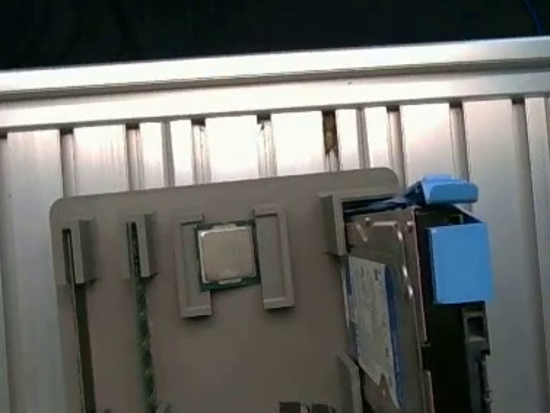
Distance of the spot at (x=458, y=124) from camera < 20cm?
No.

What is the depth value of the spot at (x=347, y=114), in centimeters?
35.6

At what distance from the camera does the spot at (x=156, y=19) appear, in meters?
1.192

